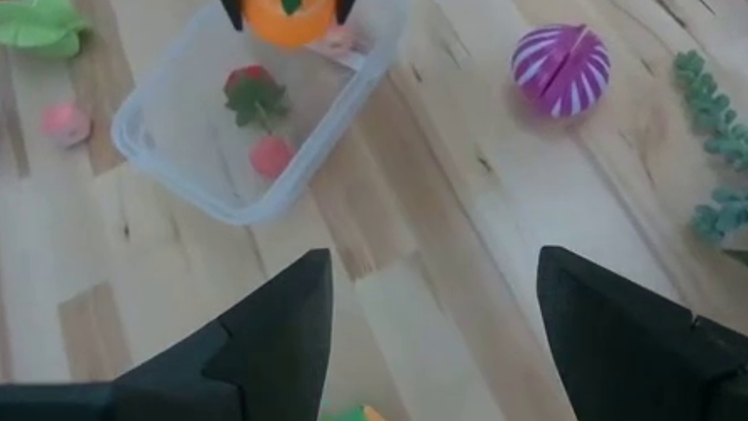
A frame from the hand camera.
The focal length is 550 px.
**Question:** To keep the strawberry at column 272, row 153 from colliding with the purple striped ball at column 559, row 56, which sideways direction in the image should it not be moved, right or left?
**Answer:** right

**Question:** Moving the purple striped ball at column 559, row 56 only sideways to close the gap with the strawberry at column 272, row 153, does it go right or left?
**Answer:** left

